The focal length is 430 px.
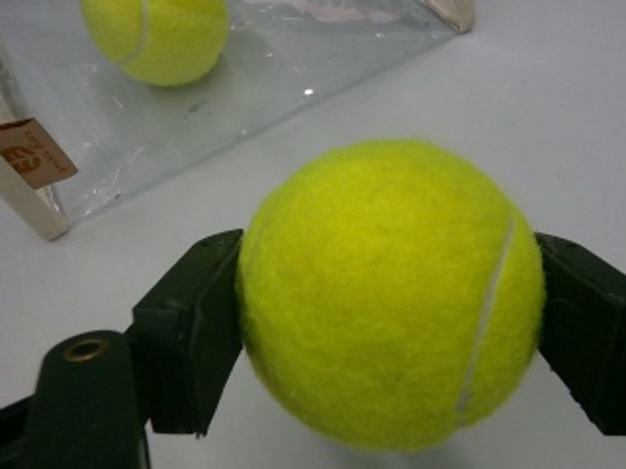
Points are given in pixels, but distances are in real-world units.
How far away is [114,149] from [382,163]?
189mm

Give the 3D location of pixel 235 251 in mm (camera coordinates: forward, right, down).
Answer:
(89, -16, 3)

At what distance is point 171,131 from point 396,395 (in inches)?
7.67

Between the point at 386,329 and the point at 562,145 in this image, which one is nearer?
the point at 386,329

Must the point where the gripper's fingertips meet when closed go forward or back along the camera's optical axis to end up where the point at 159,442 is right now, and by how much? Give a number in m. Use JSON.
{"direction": "forward", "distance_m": 0.044}

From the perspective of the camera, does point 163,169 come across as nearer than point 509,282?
No

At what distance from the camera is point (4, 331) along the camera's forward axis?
18.3cm

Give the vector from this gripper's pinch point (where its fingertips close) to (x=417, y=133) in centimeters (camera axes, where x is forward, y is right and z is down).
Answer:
(9.7, 3.4, -5.7)

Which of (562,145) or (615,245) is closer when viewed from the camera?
(615,245)

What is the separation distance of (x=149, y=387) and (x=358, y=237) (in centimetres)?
4.1

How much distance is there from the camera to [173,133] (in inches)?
8.84

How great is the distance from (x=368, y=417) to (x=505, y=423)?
99 millimetres

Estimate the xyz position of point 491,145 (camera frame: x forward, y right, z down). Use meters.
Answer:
(0.200, 0.087, -0.043)

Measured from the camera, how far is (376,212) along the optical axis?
2.72 inches

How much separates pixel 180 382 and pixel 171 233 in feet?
0.448

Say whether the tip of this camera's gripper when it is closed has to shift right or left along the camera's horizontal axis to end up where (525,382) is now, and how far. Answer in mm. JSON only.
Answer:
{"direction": "right", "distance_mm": 60}

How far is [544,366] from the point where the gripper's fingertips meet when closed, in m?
0.090

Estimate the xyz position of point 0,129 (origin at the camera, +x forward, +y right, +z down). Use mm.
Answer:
(157, -108, -37)

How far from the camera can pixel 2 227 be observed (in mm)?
208

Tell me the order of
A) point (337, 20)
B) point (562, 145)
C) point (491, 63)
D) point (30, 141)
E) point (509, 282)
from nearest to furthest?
1. point (509, 282)
2. point (30, 141)
3. point (562, 145)
4. point (491, 63)
5. point (337, 20)

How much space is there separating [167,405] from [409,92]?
19.7 centimetres

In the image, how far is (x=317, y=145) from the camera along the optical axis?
0.693ft

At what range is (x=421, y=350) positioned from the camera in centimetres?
6.7

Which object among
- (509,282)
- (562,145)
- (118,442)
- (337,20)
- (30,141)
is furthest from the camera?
(337,20)

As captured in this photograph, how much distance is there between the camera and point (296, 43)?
0.248 m

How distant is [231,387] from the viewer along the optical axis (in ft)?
0.529

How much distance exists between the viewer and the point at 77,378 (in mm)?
60
